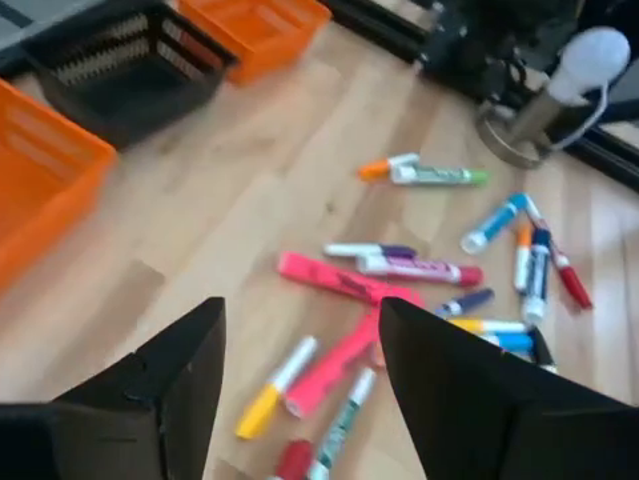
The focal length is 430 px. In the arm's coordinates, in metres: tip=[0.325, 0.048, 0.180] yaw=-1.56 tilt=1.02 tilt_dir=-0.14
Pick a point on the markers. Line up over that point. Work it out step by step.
Markers: pixel (373, 267)
Going straight down, the gripper lands at: (208, 465)
Error right in the image ~ 0.124 m
Error up in the image ~ 0.154 m
Image right, in the arm's axes = (cos(yaw), sin(yaw)) = (cos(-1.56), sin(-1.56)) = (0.011, -1.000)
Image up, in the arm's axes = (-sin(yaw), cos(yaw)) = (1.000, 0.011)
Move = error right * image right + error up * image up = 0.124 * (0.011, -1.000) + 0.154 * (1.000, 0.011) = (0.155, -0.122) m
Goal = tip + move = (0.325, 0.048) + (0.155, -0.122) = (0.480, -0.074) m
Length of the move = sqrt(0.155**2 + (-0.122)**2) = 0.197 m
Lined up before moving (within 0.02 m)? 0.197 >= 0.02, so no
